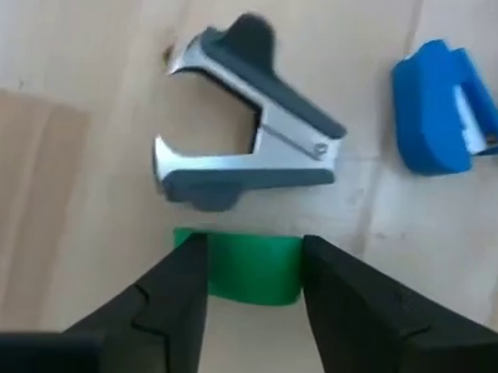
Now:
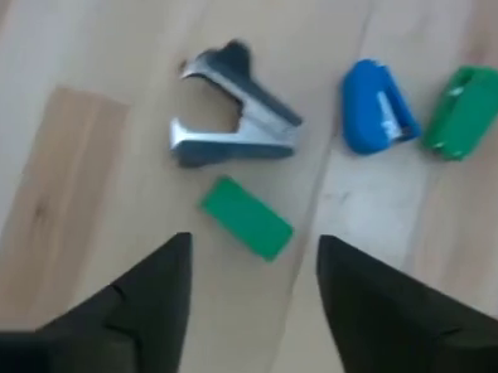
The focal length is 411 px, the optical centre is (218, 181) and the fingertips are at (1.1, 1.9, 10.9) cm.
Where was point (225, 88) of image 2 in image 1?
[233, 88]
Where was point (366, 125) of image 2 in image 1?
[437, 135]
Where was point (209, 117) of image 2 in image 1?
[212, 131]
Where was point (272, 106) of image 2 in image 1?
[301, 112]
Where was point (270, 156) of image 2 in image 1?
[299, 185]
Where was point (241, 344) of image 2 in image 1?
out of view
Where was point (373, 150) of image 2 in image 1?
[448, 171]
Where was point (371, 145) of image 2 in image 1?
[445, 164]
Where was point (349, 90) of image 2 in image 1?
[406, 85]
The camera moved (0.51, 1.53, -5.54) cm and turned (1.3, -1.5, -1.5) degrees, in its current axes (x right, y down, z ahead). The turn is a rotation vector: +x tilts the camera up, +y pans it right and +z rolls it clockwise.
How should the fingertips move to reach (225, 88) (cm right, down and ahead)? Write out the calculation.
Match in image 1: (233, 88)
Lens distortion: small
Corrected for the turn = (233, 88) rotated by (-1.3, 1.5, 1.5) degrees = (246, 98)
Disparity in x = 246 - 225 = 21 px
Pixels from centre = 246 - 218 = 28 px
Depth = (focal length * move right - pixels from centre * move ahead) / disparity = (411 * 0.51 - 28 * (-5.54)) / 21 = (209.61 - (-155.12)) / 21 = 364.73 / 21 = 17.4 cm
Right of the camera = (x - centre x) * depth / focal length = (225 - 218) * 17.4 / 411 = 0.3 cm
Down from the camera = (y - centre y) * depth / focal length = (88 - 181) * 17.4 / 411 = -3.9 cm
From the fingertips = (right, down, depth) - fingertips = (0.3, -3.9, 17.4) - (1.1, 1.9, 10.9) = (-0.8, -5.8, 6.5) cm
Would closing now pinch that exact spot? no
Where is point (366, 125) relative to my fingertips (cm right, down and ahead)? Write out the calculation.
Match in image 1: (437, 135)
Lens distortion: small
Corrected for the turn = (437, 135) rotated by (-1.3, 1.5, 1.5) degrees = (452, 150)
Disparity in x = 452 - 366 = 86 px
Pixels from centre = 452 - 218 = 234 px
Depth = (focal length * move right - pixels from centre * move ahead) / disparity = (411 * 0.51 - 234 * (-5.54)) / 86 = (209.61 - (-1296.36)) / 86 = 1505.97 / 86 = 17.5 cm
Right of the camera = (x - centre x) * depth / focal length = (366 - 218) * 17.5 / 411 = 6.3 cm
Down from the camera = (y - centre y) * depth / focal length = (125 - 181) * 17.5 / 411 = -2.4 cm
From the fingertips = (right, down, depth) - fingertips = (6.3, -2.4, 17.5) - (1.1, 1.9, 10.9) = (5.2, -4.3, 6.6) cm
Would closing now pinch that exact spot? no
